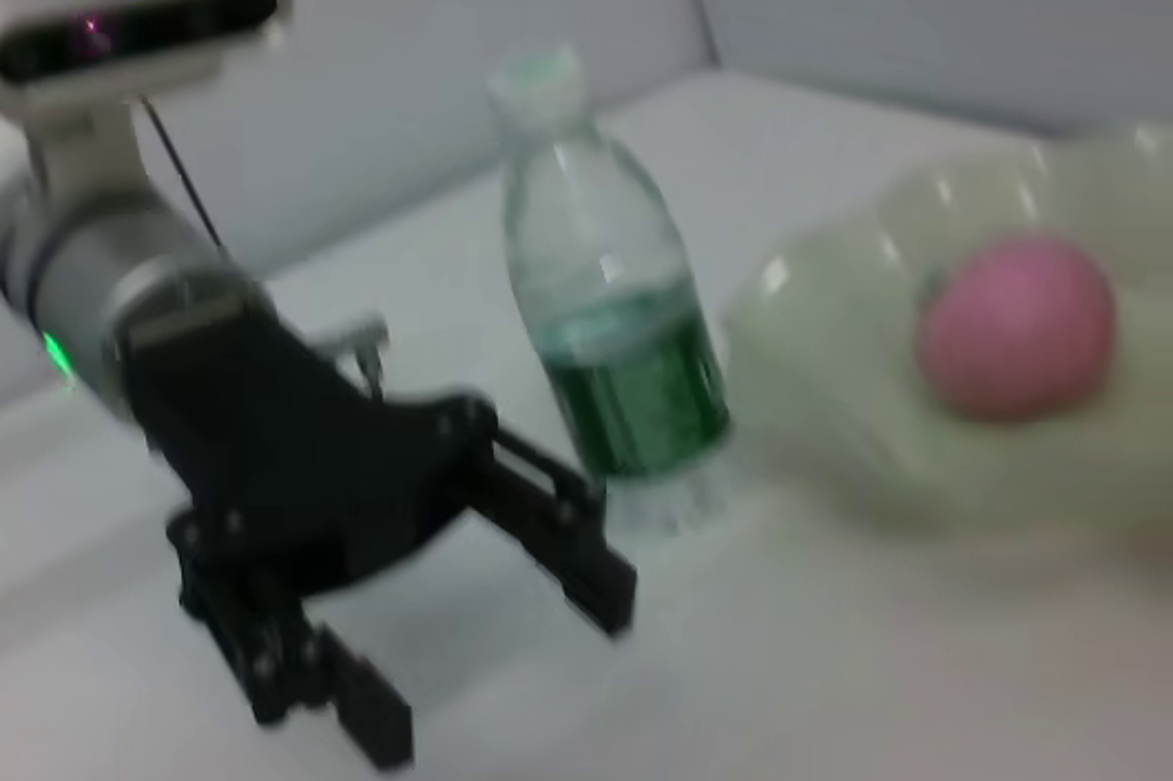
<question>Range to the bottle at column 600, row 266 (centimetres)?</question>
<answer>roughly 43.3 centimetres</answer>
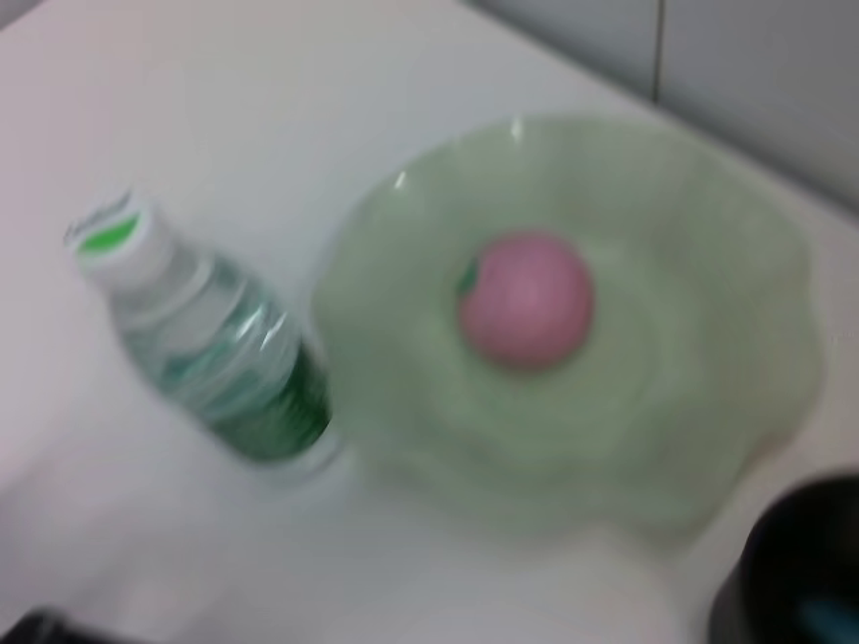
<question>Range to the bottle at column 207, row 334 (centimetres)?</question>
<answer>roughly 29.1 centimetres</answer>
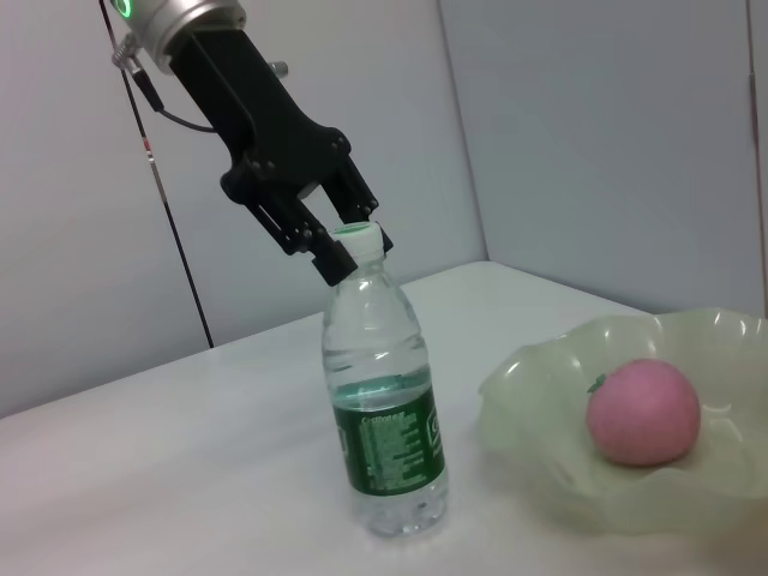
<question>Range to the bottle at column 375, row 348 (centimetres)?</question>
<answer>roughly 40.4 centimetres</answer>
